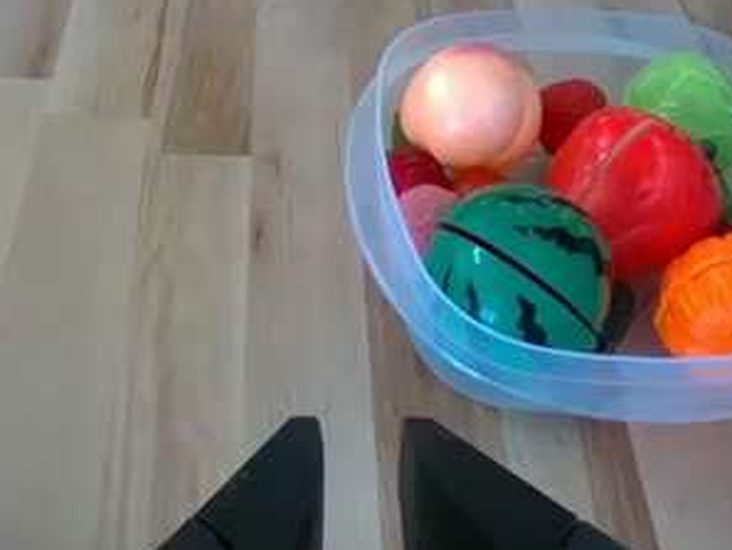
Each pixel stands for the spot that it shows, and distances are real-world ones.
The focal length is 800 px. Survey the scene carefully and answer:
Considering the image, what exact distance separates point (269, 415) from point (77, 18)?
0.754 feet

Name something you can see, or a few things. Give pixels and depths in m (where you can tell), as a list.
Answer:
- striped green ball (518, 275): 0.245 m
- round clear tub (373, 215)

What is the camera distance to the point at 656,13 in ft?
1.406

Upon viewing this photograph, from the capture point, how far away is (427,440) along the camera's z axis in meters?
0.099

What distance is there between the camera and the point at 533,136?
1.005 ft

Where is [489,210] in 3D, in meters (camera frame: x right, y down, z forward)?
(0.037, -0.019, 0.252)

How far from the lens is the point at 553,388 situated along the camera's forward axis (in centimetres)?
25.7

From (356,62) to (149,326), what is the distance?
0.170 meters

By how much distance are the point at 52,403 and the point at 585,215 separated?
183mm

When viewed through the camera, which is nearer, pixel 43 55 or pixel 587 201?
pixel 587 201

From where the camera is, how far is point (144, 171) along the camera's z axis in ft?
1.056

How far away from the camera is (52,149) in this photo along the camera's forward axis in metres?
0.323

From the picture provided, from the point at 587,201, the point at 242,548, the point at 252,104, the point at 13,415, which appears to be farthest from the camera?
the point at 252,104

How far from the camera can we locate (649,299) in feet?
0.951

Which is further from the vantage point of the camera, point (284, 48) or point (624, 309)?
point (284, 48)

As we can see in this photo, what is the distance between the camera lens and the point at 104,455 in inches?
9.73

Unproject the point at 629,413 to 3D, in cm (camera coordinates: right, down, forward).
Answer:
(8.5, 4.5, 26.3)

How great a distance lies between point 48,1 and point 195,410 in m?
0.237
